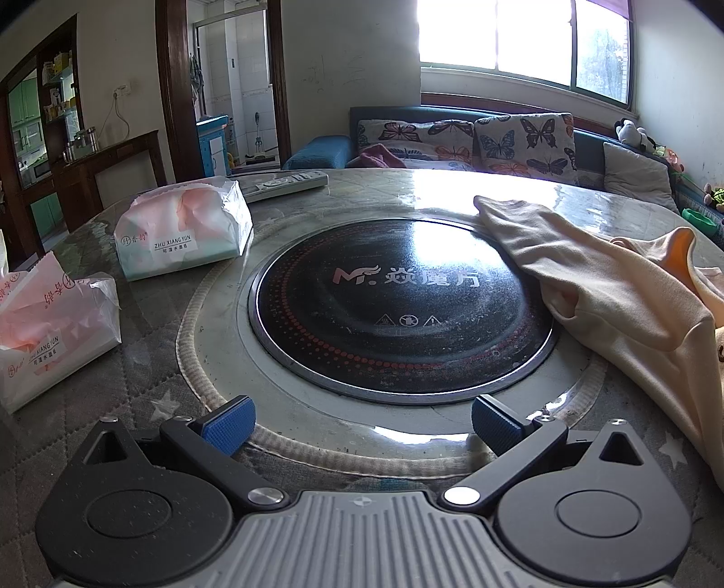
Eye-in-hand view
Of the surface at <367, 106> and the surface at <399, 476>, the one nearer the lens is the surface at <399, 476>.
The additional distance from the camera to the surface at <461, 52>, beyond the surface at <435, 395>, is 1.735 m.
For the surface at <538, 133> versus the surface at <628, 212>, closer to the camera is the surface at <628, 212>.
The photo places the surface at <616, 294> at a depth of 0.191 m.
